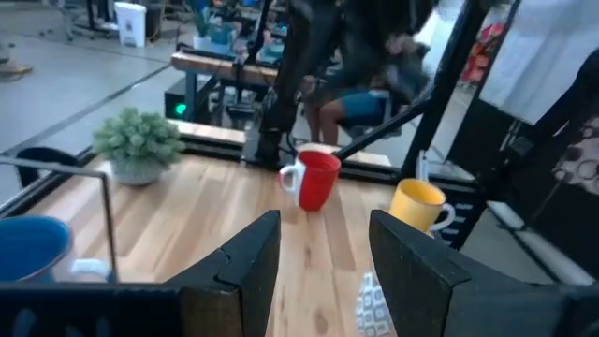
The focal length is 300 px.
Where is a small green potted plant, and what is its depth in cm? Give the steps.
Position in the image: (136, 139)
Edge pixels: (110, 165), (169, 122)
Apparent span = sqrt((169 - 110)**2 + (165 - 122)**2) = 73 px
Real span ~ 12.4 cm
Distance from the camera = focal length * real span / apparent span = 300 * 12.4 / 73 = 51.0 cm
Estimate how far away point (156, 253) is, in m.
0.46
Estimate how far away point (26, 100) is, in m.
2.69
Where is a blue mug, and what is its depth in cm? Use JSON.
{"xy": [54, 268], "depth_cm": 24.8}
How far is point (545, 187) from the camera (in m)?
2.32
